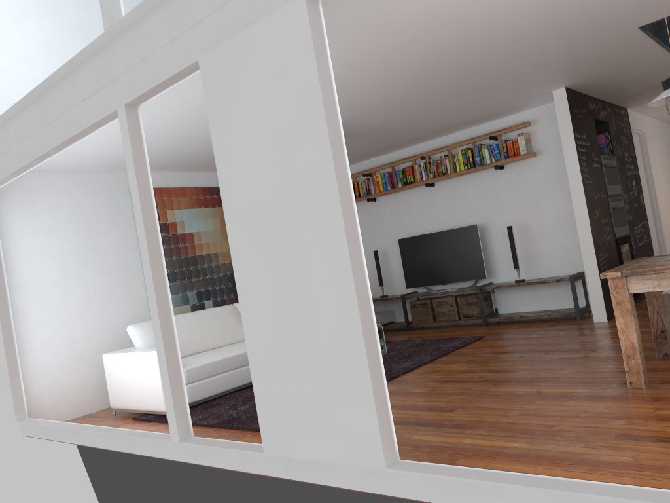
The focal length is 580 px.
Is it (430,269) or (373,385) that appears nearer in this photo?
(373,385)

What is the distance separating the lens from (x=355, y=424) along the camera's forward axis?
2.58 meters

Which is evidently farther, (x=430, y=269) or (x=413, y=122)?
(x=430, y=269)

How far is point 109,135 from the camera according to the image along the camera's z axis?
5055 millimetres

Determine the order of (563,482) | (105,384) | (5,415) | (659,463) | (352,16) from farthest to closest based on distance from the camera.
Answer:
1. (5,415)
2. (105,384)
3. (352,16)
4. (659,463)
5. (563,482)

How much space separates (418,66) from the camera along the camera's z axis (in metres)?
4.60

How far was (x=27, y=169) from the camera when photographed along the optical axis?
471 cm

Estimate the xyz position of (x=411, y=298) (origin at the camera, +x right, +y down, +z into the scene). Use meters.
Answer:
(1.10, 0.67, 8.29)

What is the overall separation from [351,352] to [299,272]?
45 centimetres

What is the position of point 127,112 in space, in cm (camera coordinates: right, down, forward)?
(-128, -86, 358)

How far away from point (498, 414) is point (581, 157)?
12.1ft

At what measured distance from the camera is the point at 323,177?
257 centimetres

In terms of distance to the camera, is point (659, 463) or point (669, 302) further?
point (669, 302)

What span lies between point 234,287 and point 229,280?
0.40 feet

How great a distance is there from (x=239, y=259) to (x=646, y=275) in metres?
2.43

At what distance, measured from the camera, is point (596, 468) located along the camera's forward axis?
253 cm

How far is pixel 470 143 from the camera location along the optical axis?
24.5 ft

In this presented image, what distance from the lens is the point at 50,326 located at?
18.8 feet

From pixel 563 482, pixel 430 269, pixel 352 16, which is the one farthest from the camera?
pixel 430 269

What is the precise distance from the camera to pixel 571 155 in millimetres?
6164

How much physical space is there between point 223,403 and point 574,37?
4.22 metres

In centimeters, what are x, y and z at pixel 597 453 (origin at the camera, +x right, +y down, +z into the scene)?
(122, 94, 270)

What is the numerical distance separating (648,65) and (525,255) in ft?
8.09
